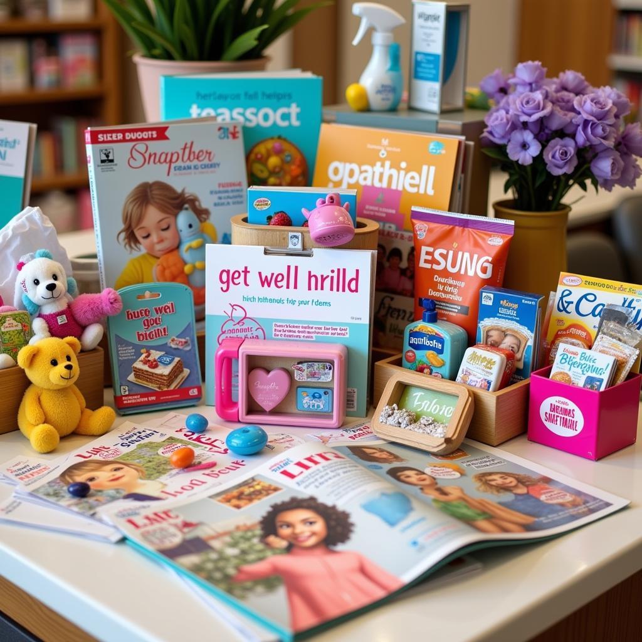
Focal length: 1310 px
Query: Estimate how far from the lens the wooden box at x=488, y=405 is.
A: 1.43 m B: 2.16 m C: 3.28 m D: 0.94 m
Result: A: 1.43 m
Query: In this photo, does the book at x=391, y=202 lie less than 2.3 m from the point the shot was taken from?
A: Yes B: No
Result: A: Yes
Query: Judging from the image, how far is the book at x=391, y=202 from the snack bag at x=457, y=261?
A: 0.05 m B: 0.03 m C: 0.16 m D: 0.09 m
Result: C: 0.16 m
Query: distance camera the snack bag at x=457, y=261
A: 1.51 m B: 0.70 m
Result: A: 1.51 m
